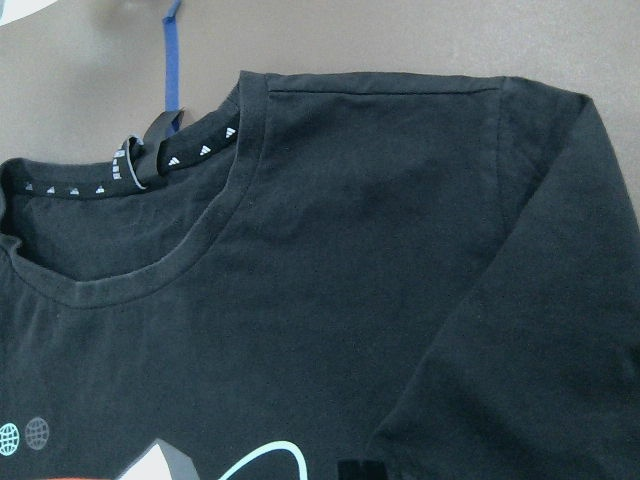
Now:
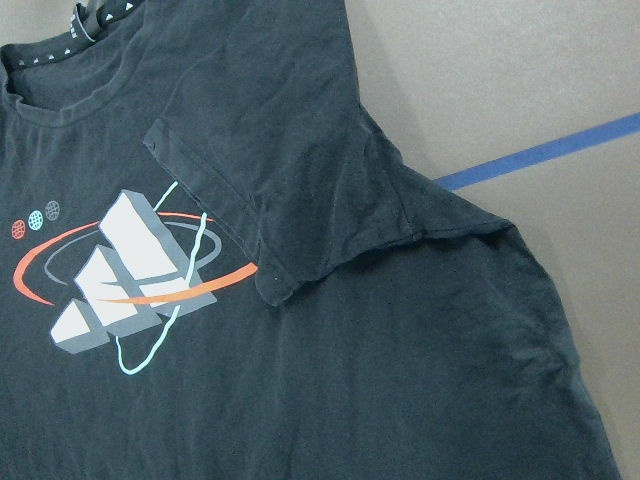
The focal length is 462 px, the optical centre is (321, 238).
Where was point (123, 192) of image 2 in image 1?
[157, 444]
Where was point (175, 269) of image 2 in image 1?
out of view
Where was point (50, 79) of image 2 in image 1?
[68, 225]
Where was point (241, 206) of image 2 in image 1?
out of view
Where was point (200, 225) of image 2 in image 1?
out of view
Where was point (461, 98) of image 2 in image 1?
out of view
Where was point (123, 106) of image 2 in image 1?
[177, 303]
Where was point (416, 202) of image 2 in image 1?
out of view
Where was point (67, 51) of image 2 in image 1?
[100, 190]
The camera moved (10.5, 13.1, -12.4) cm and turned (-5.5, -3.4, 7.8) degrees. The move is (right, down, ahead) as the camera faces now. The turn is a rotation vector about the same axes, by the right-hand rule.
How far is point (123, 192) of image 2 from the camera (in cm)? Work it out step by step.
Match in image 1: (157, 444)
Lens distortion: small
With the camera's turn undone = (157, 444) rotated by (5.5, 3.4, -7.8) degrees = (218, 407)
Disparity in y = 407 - 192 = 215 px
Pixels from centre = 407 - 238 = 169 px
Depth = (focal length * move down - pixels from centre * move ahead) / disparity = (462 * 13.1 - 169 * (-12.4)) / 215 = (6052.2 - (-2095.6)) / 215 = 8147.8 / 215 = 37.9 cm
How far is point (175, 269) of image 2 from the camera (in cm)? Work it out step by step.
Match in image 1: out of view, so can't triangulate
Depth by eye ~ 35.1 cm
